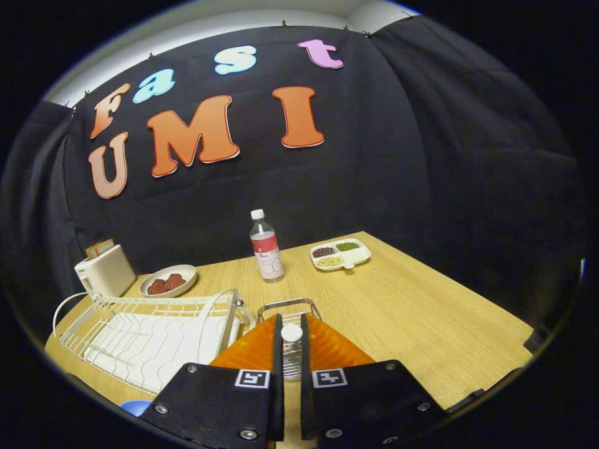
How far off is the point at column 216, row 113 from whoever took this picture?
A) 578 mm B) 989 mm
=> A
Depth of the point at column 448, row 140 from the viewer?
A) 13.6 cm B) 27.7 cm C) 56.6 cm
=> C
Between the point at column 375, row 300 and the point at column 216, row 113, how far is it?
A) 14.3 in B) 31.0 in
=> B
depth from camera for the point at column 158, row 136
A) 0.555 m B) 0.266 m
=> A
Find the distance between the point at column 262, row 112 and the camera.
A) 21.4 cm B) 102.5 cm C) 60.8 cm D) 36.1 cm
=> C
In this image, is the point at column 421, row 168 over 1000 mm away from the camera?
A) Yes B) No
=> B
